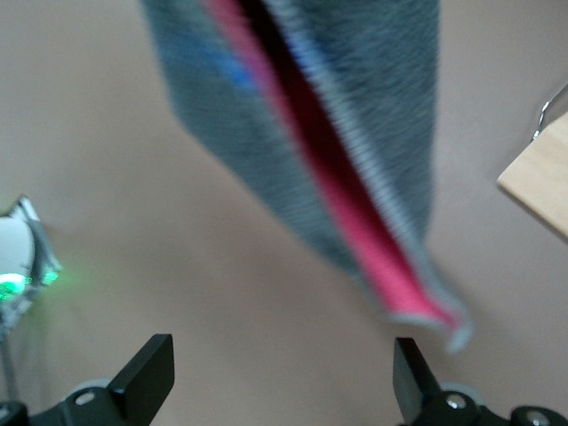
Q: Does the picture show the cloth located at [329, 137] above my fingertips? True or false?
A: True.
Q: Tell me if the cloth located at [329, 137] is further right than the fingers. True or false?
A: true
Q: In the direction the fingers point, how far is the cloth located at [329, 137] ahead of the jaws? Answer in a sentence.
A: The forward distance from the fingertips along the gripper's axis to the cloth located at [329, 137] is 1.0 centimetres.
